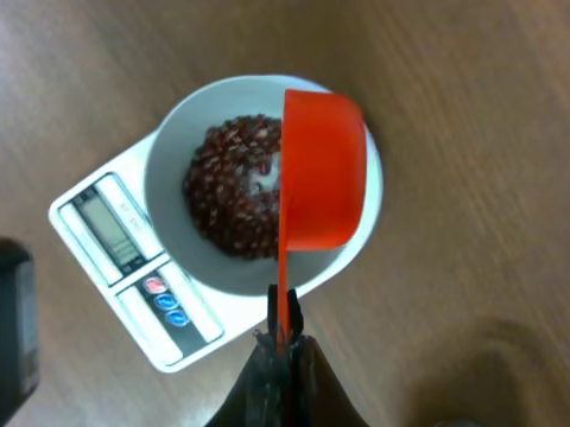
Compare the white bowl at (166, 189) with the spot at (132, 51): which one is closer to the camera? white bowl at (166, 189)
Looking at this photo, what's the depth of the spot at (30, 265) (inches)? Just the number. 3.6
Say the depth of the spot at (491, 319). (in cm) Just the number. 30.6
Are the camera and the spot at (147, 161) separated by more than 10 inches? No.
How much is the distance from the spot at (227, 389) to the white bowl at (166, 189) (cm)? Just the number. 17.6
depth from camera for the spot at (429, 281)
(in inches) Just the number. 11.9
